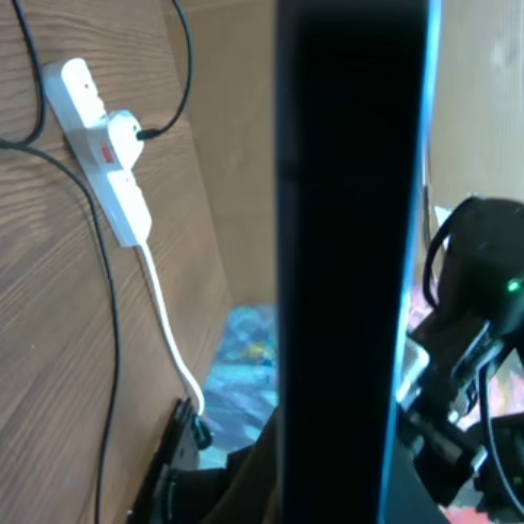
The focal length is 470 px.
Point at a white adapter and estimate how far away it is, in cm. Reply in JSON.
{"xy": [99, 131], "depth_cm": 45.7}
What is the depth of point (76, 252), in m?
0.457
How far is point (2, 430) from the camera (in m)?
0.334
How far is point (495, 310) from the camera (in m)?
0.270
